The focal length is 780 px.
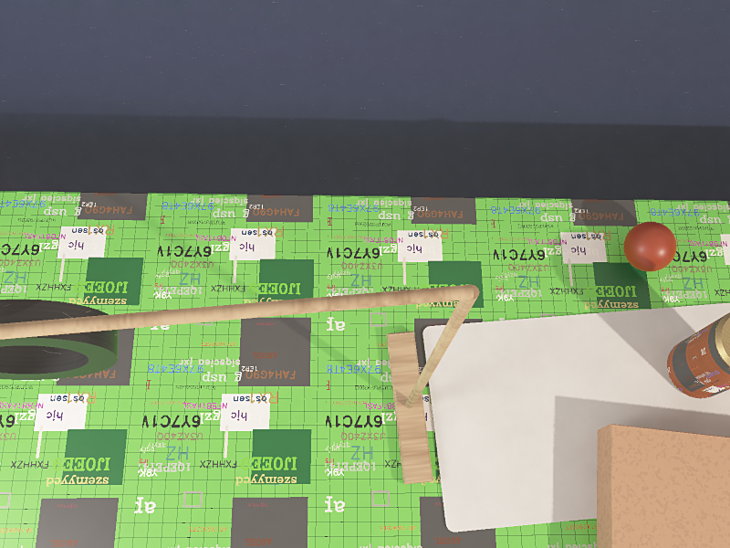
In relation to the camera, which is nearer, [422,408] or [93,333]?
[93,333]

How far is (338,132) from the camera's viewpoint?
47.34 inches

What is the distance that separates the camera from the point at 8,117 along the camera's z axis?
1.153 m

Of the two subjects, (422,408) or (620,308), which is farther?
(620,308)

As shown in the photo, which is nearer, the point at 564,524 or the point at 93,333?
the point at 93,333

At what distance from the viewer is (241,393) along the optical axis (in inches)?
32.90

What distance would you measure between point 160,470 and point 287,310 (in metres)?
0.421

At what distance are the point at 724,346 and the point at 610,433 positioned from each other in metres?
0.139

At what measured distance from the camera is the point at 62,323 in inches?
17.79

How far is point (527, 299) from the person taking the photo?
88.7 cm

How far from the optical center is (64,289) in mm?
865

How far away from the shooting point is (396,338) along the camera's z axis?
0.852m

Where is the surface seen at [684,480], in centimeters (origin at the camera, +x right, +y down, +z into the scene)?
(31.9, 20.6, 78.0)

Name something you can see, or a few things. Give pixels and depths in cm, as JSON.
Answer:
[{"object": "ball", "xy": [650, 247], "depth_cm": 85.8}]

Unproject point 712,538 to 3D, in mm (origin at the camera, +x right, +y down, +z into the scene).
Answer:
(338, 257, 763)

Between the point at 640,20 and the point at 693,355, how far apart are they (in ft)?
1.383

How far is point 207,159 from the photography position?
50.37 inches

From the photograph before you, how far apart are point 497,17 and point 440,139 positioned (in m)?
0.296
